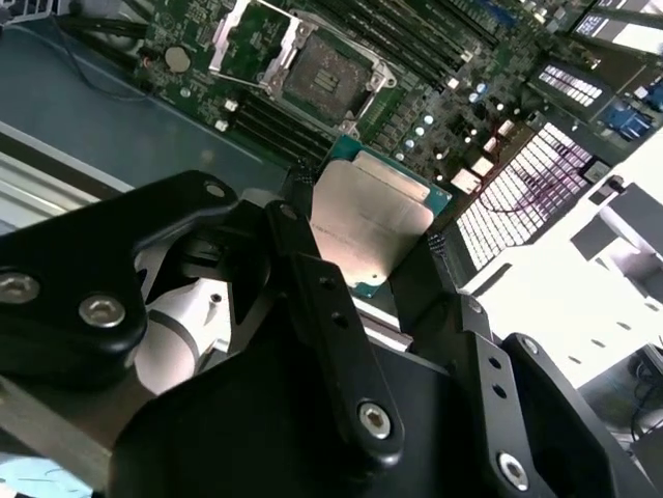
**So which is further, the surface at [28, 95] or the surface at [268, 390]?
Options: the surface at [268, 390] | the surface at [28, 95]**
the surface at [28, 95]

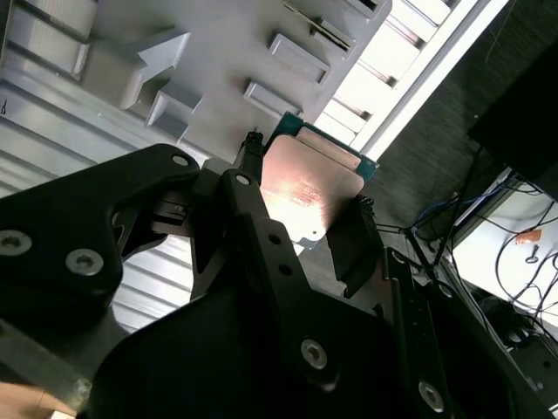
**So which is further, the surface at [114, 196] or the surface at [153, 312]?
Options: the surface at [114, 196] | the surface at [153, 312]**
the surface at [153, 312]

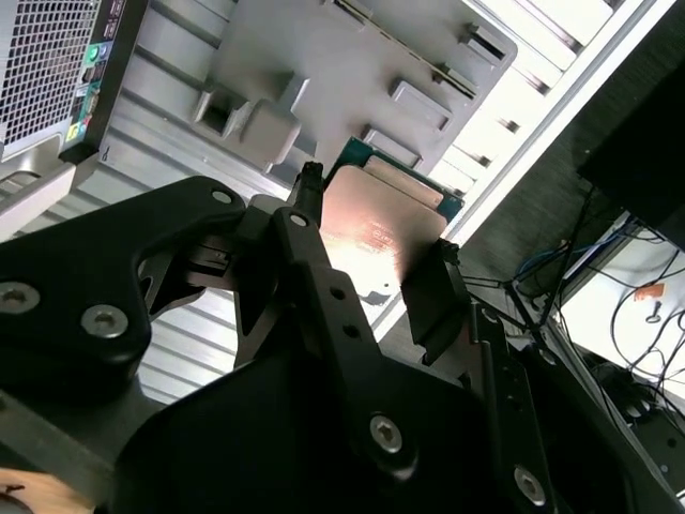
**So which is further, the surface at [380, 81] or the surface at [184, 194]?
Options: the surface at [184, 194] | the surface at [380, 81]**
the surface at [380, 81]

